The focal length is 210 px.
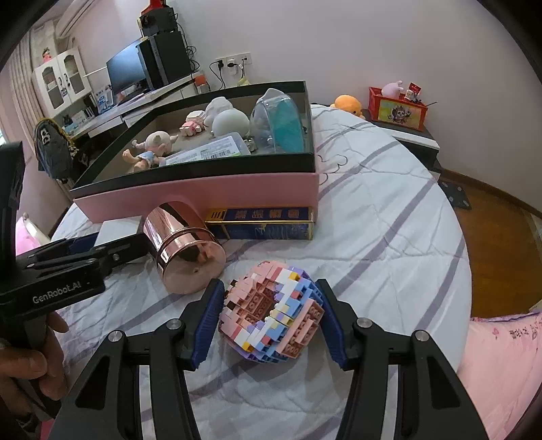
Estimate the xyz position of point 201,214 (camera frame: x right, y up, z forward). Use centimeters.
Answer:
(-5.4, 1.5, 16.4)

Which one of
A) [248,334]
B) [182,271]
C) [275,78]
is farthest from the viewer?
[275,78]

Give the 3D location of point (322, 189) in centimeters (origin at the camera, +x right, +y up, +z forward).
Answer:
(4.9, 3.7, 17.6)

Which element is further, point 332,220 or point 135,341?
point 332,220

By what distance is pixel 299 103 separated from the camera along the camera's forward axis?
0.913ft

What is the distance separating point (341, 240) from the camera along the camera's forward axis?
14.2cm

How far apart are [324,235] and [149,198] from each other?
145 mm

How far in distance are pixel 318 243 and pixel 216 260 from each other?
7.0cm

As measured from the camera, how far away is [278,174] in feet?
0.416

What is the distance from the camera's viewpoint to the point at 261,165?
0.125 meters

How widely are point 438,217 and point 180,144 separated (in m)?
0.337

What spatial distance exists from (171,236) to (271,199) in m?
0.070

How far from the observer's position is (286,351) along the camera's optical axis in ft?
0.265

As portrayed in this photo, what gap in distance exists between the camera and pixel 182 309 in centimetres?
12.6

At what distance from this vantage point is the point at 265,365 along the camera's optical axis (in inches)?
3.86

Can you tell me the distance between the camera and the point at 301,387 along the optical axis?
8.7cm

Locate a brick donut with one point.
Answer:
[271, 311]

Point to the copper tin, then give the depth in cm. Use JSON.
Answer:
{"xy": [185, 250], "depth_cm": 11.1}

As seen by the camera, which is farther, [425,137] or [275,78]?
[275,78]
